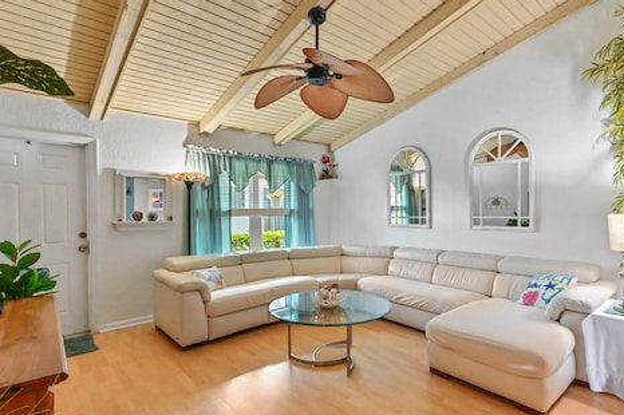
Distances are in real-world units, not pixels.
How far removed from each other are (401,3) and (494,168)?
198cm

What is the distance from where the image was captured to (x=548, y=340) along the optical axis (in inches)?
81.8

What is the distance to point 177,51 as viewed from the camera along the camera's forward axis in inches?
126

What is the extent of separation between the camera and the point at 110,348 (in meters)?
3.40

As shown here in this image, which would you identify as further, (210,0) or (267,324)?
(267,324)

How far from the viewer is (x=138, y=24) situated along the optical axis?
269cm

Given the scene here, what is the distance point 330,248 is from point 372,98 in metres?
2.94

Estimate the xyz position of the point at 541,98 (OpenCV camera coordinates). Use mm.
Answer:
(2291, -1083, 3238)

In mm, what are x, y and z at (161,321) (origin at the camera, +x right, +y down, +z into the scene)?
(-1517, 1177, 3690)

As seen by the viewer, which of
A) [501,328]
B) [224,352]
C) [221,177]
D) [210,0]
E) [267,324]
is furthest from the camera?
[221,177]

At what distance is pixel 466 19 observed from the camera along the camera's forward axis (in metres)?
3.17

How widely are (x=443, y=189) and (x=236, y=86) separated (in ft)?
8.71

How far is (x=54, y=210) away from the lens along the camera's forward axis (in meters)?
3.78

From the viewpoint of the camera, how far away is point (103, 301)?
152 inches

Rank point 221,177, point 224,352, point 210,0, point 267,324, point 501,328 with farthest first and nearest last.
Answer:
1. point 221,177
2. point 267,324
3. point 224,352
4. point 210,0
5. point 501,328

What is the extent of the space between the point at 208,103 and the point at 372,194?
2530 mm

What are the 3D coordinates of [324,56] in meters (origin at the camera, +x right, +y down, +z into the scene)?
(0.08, -0.85, 1.96)

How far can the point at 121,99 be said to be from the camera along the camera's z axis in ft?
12.5

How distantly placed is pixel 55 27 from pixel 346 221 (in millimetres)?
4035

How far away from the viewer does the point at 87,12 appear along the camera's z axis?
2698 mm

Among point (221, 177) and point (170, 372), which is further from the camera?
point (221, 177)

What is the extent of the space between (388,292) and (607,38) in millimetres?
3121

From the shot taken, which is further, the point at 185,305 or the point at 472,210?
the point at 472,210
